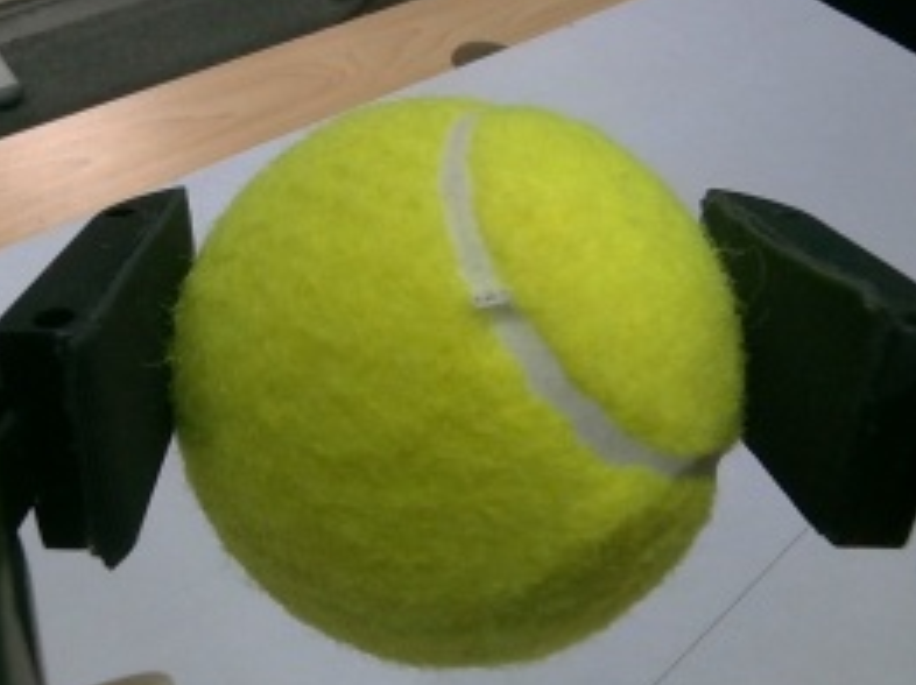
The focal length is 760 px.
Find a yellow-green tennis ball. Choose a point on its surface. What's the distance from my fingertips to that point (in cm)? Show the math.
Where the fingertips would meet: pixel (428, 275), depth ≈ 10.8 cm
Yellow-green tennis ball: pixel (459, 368), depth ≈ 7.2 cm
Ahead = object depth - fingertip depth = 7.2 - 10.8 = -3.6 cm
Right of the fingertips ≈ 0.1 cm
Down from the fingertips ≈ 1.0 cm
Distance = sqrt(ahead^2 + right^2 + down^2) = sqrt((-3.6)^2 + 0.1^2 + 1.0^2) = 3.7 cm
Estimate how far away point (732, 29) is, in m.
0.522
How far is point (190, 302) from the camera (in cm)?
9.2
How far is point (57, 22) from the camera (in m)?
1.634
